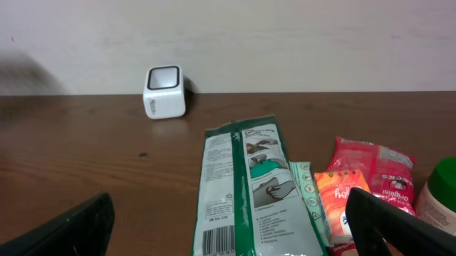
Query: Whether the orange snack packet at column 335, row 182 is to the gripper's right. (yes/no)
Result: Yes.
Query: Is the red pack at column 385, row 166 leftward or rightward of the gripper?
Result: Right.
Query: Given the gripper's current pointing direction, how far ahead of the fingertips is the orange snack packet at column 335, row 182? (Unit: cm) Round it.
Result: 14 cm.
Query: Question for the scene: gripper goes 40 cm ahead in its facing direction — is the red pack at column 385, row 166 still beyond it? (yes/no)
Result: No.
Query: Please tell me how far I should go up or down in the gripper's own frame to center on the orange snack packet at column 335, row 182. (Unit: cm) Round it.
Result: Down: 9 cm.
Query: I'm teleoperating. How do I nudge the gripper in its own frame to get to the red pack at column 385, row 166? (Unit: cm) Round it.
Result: Right: 20 cm, down: 10 cm, forward: 17 cm.
